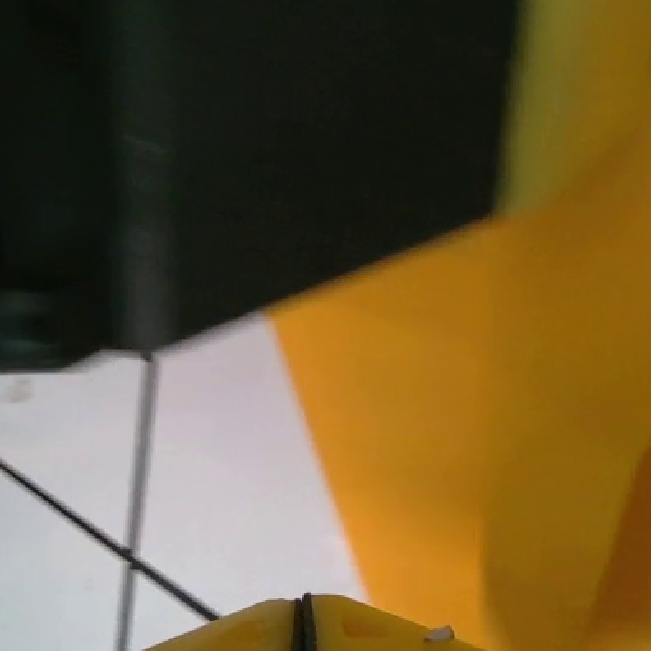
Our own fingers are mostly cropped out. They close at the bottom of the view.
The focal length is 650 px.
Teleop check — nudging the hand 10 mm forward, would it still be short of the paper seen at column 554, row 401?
yes
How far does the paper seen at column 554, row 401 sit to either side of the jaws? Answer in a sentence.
The lateral move that lines the hand up with the paper seen at column 554, row 401 is 1.6 in to the right.
